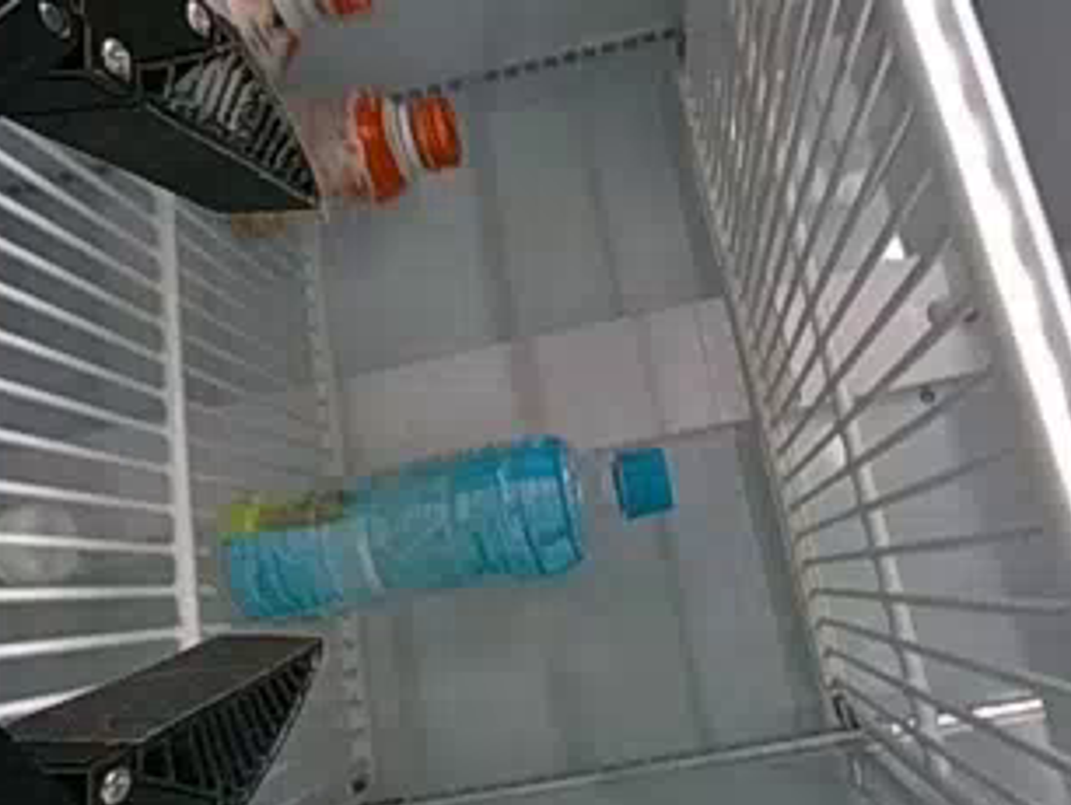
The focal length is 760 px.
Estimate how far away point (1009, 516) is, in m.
0.467
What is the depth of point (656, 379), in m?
0.495
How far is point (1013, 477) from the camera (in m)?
0.471
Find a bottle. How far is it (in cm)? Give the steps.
Position in the image: (463, 519)
Endpoints: (227, 562), (668, 486)
Size in pixels = √((668 − 227)² + (562 − 486)²) = 448 px
Actual size ≈ 19.8 cm
Depth = focal length × actual size ÷ size in pixels = 760 × 19.8 ÷ 448 = 33.6 cm
